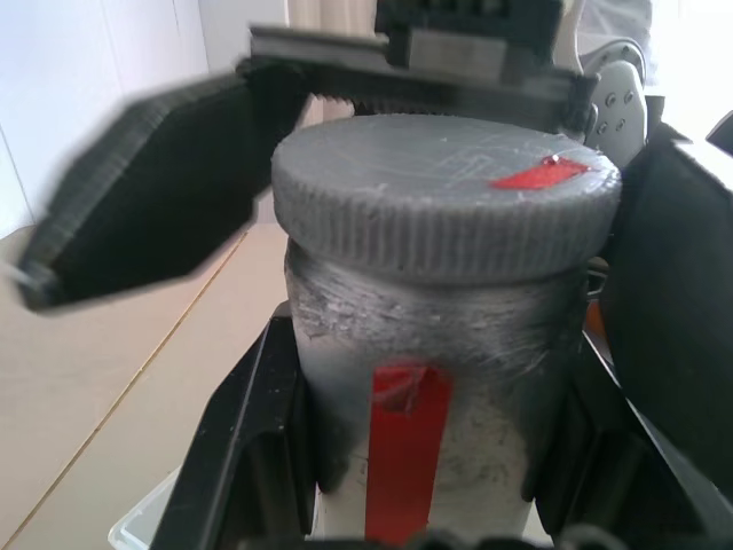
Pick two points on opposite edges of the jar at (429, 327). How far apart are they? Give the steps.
Real size ≈ 4.0 cm
Opposite edges: (294, 331), (580, 323)
Size in pixels = √((580 - 294)² + (331 - 323)²) = 286 px
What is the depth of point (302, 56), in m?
0.090
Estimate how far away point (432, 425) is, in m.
0.059
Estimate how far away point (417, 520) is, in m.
0.068
